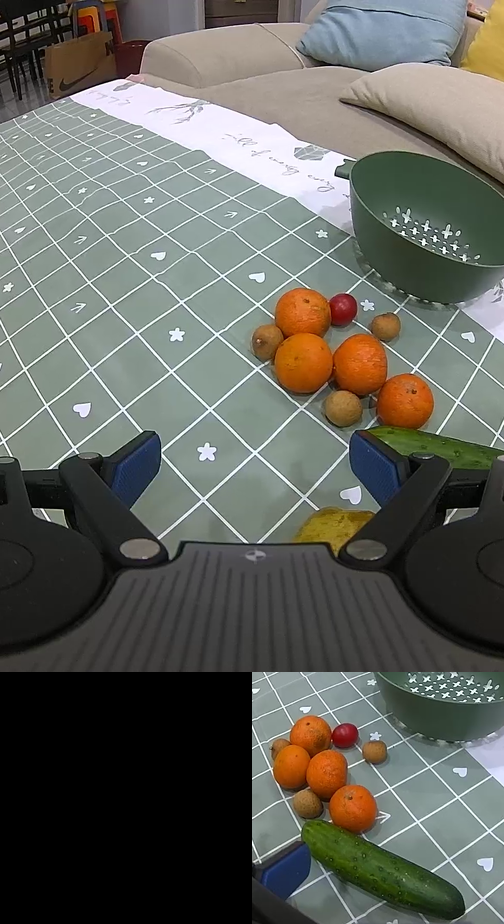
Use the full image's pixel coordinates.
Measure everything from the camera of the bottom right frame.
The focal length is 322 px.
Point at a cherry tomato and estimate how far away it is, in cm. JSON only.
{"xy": [345, 735], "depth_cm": 34.3}
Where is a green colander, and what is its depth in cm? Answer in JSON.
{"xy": [453, 676], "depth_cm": 44.5}
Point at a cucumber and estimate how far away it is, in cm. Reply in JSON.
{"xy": [381, 871], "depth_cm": 23.3}
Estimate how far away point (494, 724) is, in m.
0.32
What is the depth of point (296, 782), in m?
0.30
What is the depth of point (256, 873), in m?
0.09
